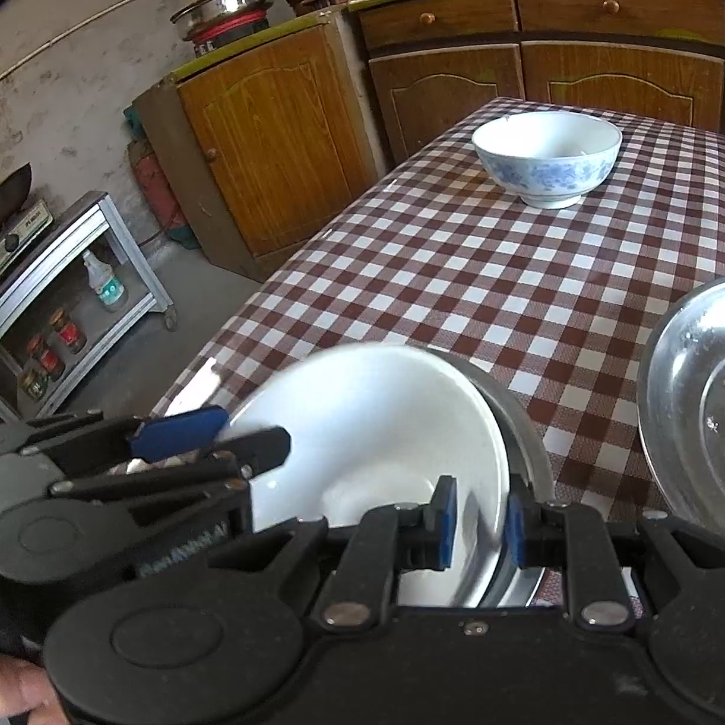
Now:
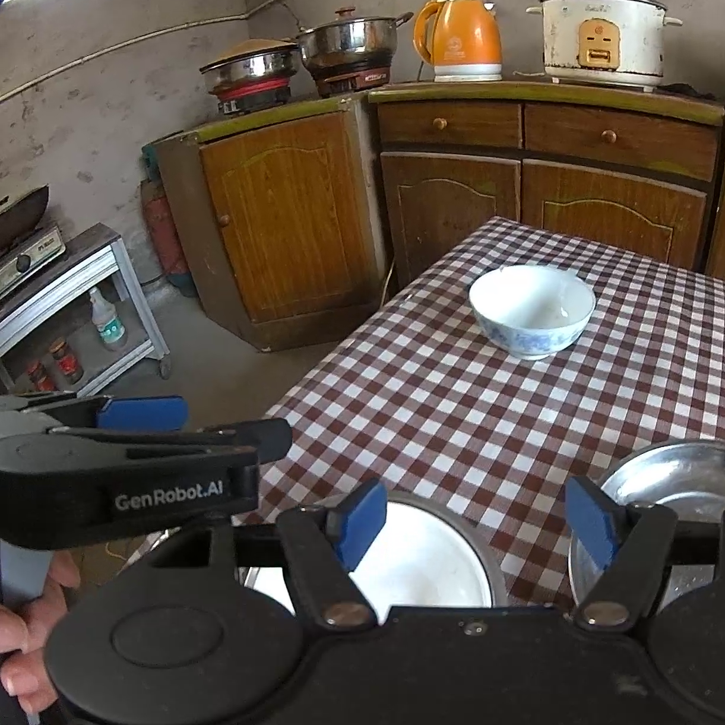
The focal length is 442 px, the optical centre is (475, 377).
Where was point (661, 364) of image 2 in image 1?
[708, 208]
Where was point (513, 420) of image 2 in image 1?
[540, 270]
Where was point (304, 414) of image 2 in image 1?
[286, 295]
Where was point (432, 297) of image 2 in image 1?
[433, 164]
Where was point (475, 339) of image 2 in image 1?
[486, 196]
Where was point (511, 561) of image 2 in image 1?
[556, 436]
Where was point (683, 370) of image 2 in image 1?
out of view
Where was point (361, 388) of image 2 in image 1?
[352, 258]
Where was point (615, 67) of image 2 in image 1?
out of view
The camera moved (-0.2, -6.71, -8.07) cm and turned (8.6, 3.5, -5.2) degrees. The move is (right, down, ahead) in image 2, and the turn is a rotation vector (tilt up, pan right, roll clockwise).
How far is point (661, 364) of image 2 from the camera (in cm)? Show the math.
Match in image 1: (708, 208)
Lens distortion: too large to triangulate
Estimated depth ≈ 45.4 cm
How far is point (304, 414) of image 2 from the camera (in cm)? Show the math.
Match in image 1: (286, 295)
Lens distortion: too large to triangulate
Estimated depth ≈ 40.6 cm
